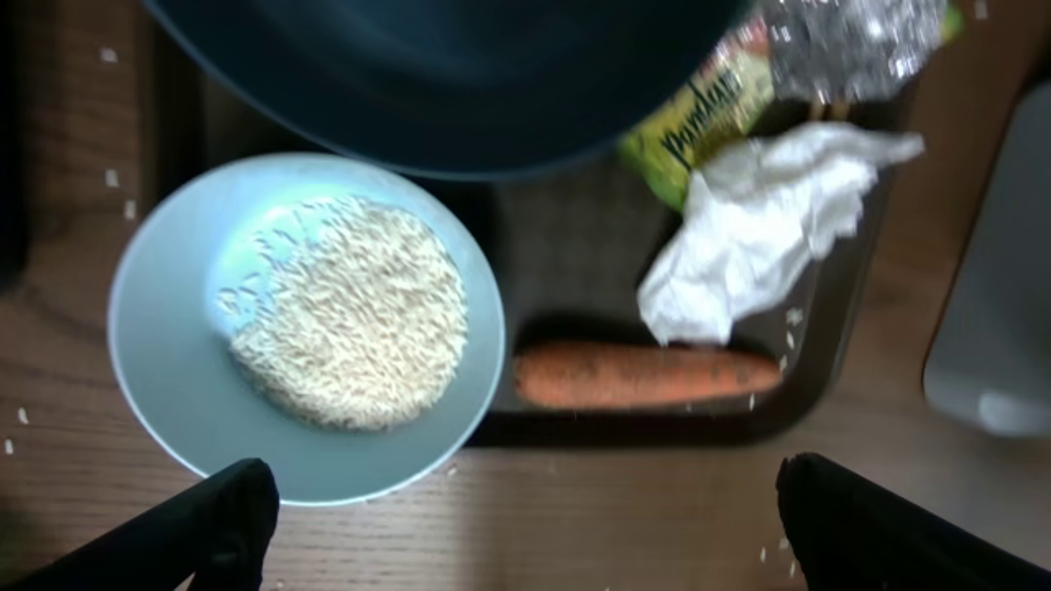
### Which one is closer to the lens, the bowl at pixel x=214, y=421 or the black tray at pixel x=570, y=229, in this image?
bowl

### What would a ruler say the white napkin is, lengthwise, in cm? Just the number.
11.8

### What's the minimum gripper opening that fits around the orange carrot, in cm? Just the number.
2.5

